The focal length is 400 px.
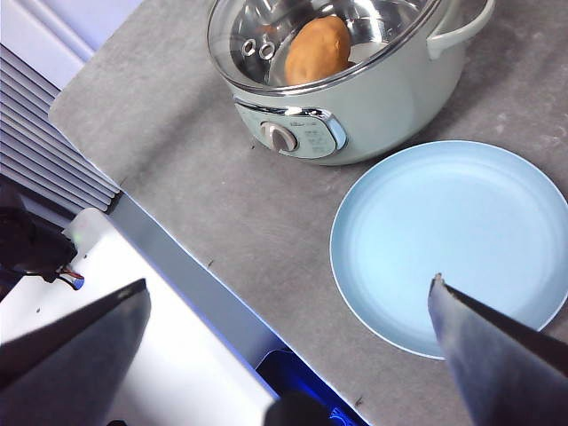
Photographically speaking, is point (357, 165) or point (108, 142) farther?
point (108, 142)

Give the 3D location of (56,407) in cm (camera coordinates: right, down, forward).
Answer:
(-5.0, 4.2, 8.5)

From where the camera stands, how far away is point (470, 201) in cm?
37.3

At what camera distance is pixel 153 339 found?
0.451 meters

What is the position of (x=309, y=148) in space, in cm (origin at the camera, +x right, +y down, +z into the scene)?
(1.8, -6.2, 39.2)

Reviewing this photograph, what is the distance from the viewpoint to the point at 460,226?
36.7cm

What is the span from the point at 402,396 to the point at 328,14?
430mm

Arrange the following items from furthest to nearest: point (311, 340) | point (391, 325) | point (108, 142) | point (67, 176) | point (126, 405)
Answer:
point (67, 176), point (108, 142), point (126, 405), point (311, 340), point (391, 325)

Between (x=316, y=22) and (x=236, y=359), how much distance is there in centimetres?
35.2

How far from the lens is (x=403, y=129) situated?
387 millimetres

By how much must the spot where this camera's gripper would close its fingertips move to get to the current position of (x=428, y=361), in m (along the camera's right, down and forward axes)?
(0.113, 0.098, 0.199)

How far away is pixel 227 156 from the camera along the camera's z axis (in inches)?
20.80

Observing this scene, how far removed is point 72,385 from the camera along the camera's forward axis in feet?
0.295

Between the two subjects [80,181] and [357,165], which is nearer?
[357,165]

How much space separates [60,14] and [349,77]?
1.283 meters

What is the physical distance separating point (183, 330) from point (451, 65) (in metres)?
0.383

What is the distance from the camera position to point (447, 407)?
0.314 meters

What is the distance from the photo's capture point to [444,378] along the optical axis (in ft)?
1.061

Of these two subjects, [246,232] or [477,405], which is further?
[246,232]

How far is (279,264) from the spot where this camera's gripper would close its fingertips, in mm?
297

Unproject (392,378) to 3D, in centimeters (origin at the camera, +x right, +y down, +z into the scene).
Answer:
(8.5, 14.0, 33.8)

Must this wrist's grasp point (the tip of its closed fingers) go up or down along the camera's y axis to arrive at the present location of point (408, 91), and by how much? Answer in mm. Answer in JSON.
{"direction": "up", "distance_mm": 132}

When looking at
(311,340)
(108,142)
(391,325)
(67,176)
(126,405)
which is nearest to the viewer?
(391,325)

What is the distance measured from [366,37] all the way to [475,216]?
0.845ft

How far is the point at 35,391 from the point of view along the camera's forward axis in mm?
78

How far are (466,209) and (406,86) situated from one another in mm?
125

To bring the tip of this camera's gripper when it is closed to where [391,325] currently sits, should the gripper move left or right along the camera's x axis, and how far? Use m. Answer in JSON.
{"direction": "right", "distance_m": 0.088}
